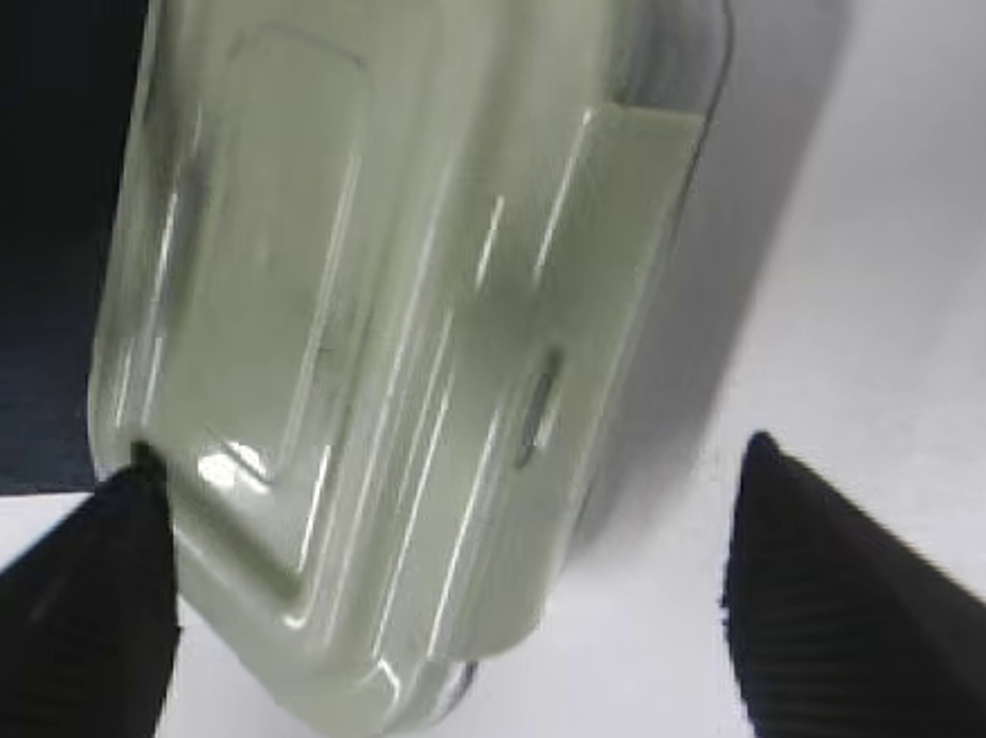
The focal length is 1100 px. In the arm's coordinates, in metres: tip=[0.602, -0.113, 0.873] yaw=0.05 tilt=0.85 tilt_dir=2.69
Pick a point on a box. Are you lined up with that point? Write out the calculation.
Box: at (390, 248)
Where the gripper would land if lowered vertically: (798, 429)
Gap right in the image ≈ -0.032 m
Gap up in the image ≈ 0.031 m
Image right, in the arm's axes = (cos(yaw), sin(yaw)) = (cos(0.05), sin(0.05)) = (0.999, 0.050)
Image up, in the arm's axes = (-sin(yaw), cos(yaw)) = (-0.050, 0.999)
Move = gap right * image right + gap up * image up = -0.032 * (0.999, 0.050) + 0.031 * (-0.050, 0.999) = (-0.034, 0.029) m
Target = tip + move = (0.602, -0.113) + (-0.034, 0.029) = (0.568, -0.084) m
Length of the move = sqrt((-0.034)^2 + 0.029^2) = 0.045 m
Lined up (within 0.02 m)? 0.045 >= 0.02, so no
